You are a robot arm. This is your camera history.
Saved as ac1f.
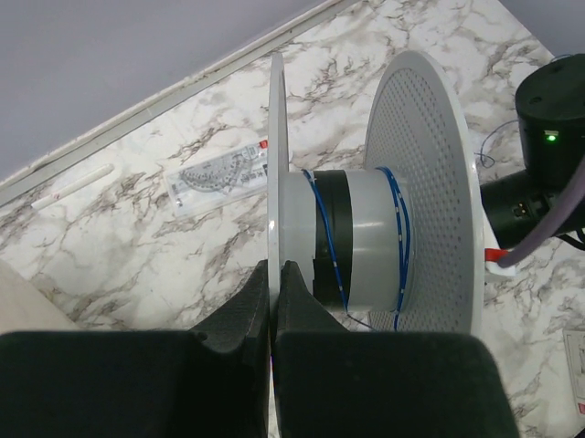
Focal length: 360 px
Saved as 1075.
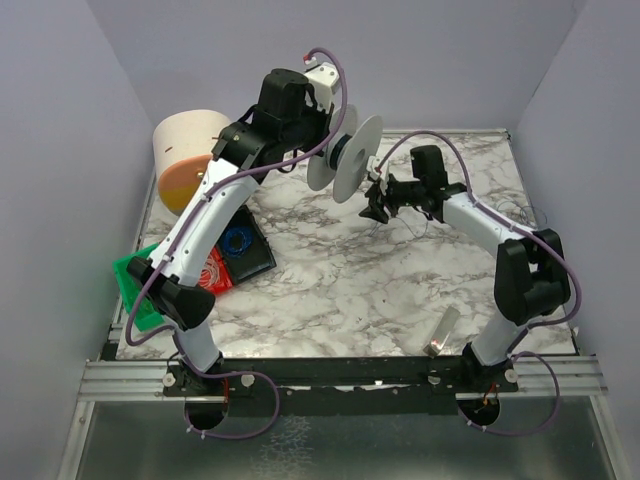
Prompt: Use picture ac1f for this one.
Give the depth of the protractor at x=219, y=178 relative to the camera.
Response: about 53.5 cm

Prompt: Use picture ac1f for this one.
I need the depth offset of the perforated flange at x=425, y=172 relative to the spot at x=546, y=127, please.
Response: about -6.1 cm

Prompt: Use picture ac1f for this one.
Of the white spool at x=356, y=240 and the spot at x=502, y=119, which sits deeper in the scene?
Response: the spot at x=502, y=119

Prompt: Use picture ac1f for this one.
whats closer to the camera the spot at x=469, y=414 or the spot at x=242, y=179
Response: the spot at x=469, y=414

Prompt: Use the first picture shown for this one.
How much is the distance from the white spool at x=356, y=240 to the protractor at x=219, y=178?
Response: about 40.2 cm

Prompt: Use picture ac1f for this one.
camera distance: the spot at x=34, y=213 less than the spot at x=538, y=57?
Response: yes

